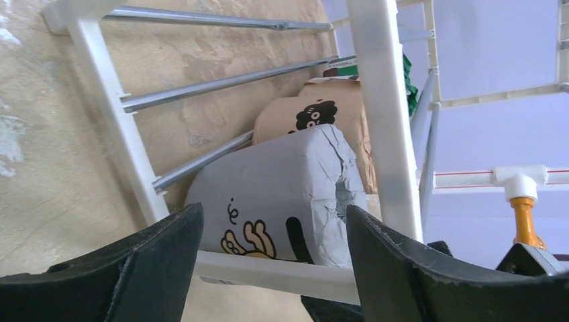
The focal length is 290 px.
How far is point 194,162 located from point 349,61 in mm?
337

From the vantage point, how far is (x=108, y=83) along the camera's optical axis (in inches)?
6.79

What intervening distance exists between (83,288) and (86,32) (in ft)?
0.527

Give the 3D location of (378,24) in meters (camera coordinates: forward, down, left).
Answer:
(0.093, -0.044, -0.029)

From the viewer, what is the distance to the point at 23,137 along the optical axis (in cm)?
16.1

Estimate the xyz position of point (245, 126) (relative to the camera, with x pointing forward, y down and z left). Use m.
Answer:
(0.336, -0.042, 0.050)

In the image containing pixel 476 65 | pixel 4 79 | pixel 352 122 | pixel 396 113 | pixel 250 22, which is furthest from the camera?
pixel 476 65

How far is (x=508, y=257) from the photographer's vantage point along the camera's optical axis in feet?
0.767

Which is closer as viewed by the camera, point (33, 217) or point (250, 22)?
point (33, 217)

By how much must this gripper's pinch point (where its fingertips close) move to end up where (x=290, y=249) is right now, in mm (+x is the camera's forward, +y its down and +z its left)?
(28, 28, -9)

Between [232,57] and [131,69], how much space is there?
130 mm

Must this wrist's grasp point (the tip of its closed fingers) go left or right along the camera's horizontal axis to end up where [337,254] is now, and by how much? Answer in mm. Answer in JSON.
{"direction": "right", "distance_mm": 38}

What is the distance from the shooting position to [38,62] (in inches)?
6.65

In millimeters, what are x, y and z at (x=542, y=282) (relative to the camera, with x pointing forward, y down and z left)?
(39, 16, -34)

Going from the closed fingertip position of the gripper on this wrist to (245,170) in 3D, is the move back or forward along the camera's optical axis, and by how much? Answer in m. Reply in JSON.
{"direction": "forward", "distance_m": 0.058}

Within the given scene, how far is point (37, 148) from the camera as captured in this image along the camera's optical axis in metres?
0.166

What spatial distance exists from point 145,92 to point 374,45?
7.68 inches

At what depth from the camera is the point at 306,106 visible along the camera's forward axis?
277mm

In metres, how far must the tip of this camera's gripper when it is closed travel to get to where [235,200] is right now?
0.058

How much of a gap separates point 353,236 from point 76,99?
0.190 m

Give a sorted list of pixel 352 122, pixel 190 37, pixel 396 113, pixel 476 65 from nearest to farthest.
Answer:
pixel 396 113 → pixel 352 122 → pixel 190 37 → pixel 476 65

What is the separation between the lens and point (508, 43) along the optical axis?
21.43 inches

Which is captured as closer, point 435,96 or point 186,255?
point 186,255

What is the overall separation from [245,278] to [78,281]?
12.5 cm

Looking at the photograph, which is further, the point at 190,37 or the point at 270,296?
the point at 270,296

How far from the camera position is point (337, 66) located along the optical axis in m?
0.481

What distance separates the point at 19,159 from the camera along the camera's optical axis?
0.521ft
